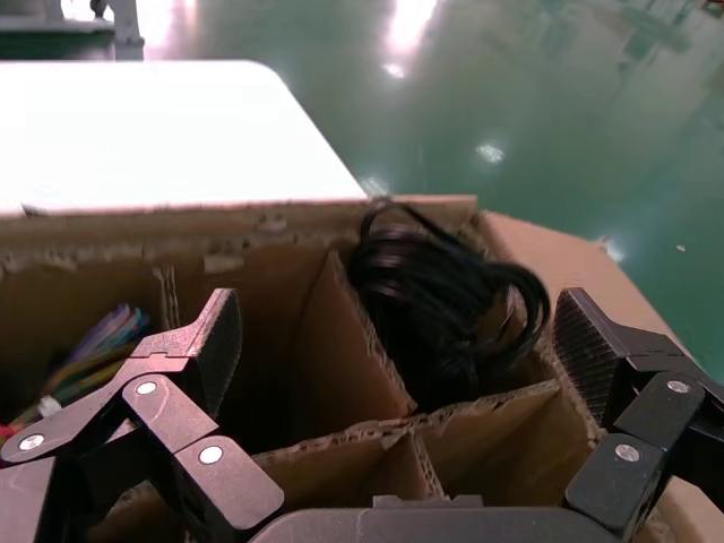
Operator: Which one's further back, pixel column 236, row 135 or pixel column 326, row 231? Return JSON.
Robot: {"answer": "pixel column 236, row 135"}
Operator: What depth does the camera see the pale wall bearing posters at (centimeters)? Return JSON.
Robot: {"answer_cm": null}
Operator: Where in the image can you see a black coil? Return JSON.
Robot: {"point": [446, 300]}
Operator: So is pixel column 532, row 498 further from the camera than 10 cm, would you say? Return JSON.
Robot: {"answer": true}
